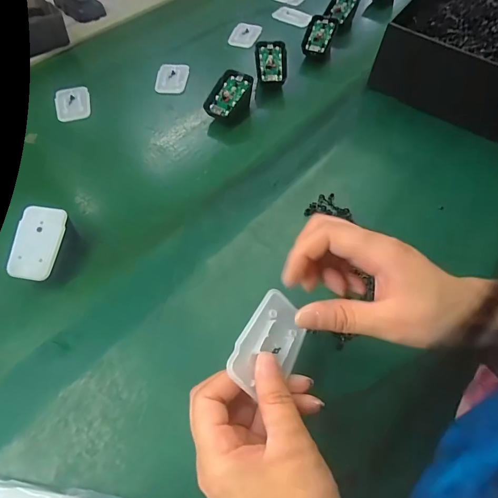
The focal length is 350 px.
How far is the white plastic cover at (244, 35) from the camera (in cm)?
58.2
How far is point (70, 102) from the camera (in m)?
0.478
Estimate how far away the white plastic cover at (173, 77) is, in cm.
51.2
